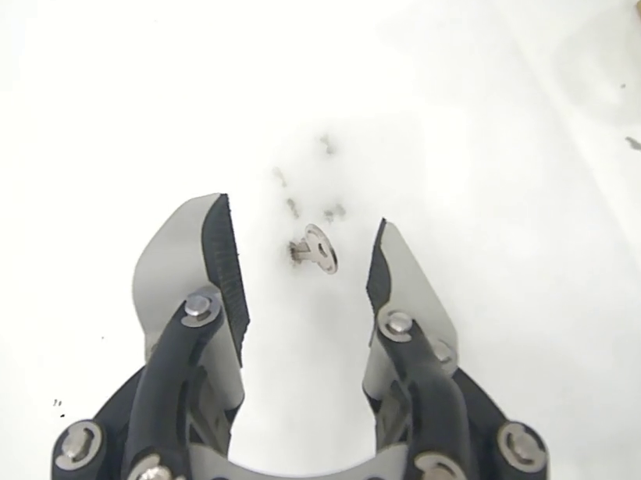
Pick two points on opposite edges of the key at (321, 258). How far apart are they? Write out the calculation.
Real span ~ 1.9 cm
Endpoints: (301, 239), (335, 272)
Span in pixels = sqrt((335 - 301)**2 + (272 - 239)**2) = 47 px
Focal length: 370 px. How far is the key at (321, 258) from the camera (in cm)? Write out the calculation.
Depth = focal length * real span / span in pixels = 370 * 1.9 / 47 = 15.0 cm
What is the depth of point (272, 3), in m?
0.153
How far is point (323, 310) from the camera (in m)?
0.154
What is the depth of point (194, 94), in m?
0.165
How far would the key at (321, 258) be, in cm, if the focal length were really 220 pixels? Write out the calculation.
Depth = focal length * real span / span in pixels = 220 * 1.9 / 47 = 8.9 cm
